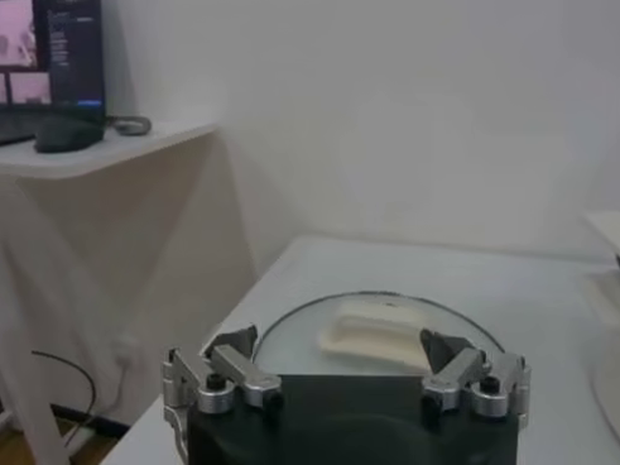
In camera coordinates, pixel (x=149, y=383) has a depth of 43.3 in.
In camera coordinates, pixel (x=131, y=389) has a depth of 44.5 in.
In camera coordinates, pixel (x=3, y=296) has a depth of 36.4 in.
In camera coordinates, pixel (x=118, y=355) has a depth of 43.3 in.
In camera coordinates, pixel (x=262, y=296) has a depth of 23.4 in.
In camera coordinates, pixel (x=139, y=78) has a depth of 31.2 in.
